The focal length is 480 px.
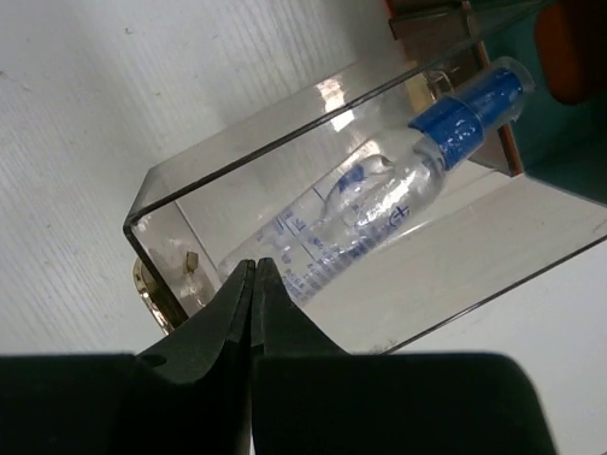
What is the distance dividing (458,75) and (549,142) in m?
0.048

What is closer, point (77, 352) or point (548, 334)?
point (77, 352)

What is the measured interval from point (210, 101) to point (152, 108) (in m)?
0.030

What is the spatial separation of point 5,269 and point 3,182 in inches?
1.90

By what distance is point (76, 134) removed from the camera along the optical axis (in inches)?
9.17

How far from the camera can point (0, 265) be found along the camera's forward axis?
0.245 metres

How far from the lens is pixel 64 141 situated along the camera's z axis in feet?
0.763

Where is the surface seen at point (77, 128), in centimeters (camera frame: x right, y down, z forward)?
(-11.4, -5.0, 23.2)

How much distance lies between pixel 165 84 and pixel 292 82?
0.066m

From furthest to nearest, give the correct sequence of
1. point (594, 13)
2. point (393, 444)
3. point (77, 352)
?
point (77, 352), point (594, 13), point (393, 444)

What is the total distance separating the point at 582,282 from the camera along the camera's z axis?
34.9cm

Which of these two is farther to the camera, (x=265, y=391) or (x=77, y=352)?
(x=77, y=352)

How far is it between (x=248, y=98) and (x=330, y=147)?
0.053 m

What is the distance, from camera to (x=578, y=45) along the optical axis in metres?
0.195

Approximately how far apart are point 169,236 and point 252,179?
0.056 meters

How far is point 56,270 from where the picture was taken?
0.253m

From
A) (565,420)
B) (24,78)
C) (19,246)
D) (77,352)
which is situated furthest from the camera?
(565,420)

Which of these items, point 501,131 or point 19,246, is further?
point 19,246

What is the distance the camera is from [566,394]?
384mm

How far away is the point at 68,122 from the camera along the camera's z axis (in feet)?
0.754

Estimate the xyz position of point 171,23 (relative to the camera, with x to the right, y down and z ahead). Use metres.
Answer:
(-0.065, -0.101, 0.227)

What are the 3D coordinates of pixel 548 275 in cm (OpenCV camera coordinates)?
(16.9, 3.3, 34.0)

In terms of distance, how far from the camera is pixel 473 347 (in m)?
0.345
